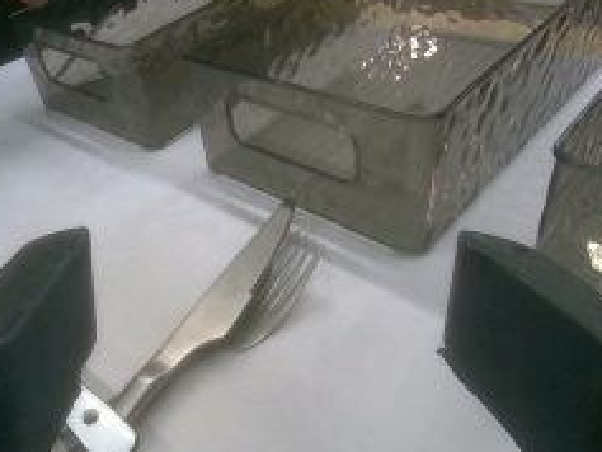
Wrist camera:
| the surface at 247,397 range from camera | 9 inches |
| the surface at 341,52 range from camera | 17 inches |
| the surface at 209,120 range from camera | 13 inches |
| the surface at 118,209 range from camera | 13 inches |
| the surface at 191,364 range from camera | 9 inches |
